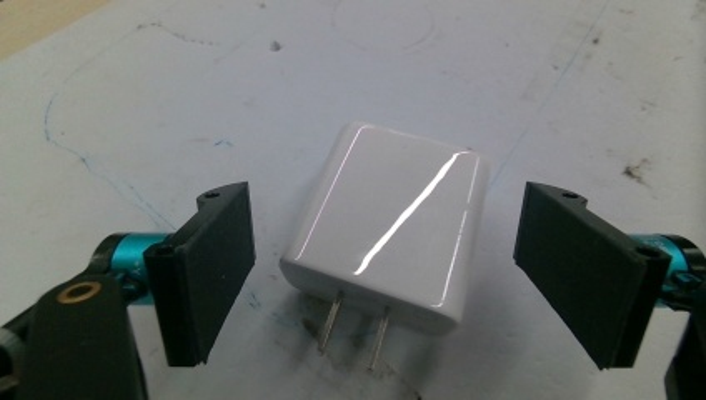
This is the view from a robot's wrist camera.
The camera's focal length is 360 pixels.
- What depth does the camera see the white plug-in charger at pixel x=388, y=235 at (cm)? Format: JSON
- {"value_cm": 9.7}
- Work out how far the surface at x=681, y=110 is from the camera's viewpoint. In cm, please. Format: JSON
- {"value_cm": 14.8}
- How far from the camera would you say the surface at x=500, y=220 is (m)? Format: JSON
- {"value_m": 0.122}
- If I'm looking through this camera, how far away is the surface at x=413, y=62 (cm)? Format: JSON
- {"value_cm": 16.1}
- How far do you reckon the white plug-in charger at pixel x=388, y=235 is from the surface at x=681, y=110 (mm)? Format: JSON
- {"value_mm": 144}
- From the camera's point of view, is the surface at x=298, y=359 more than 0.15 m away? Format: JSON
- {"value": false}
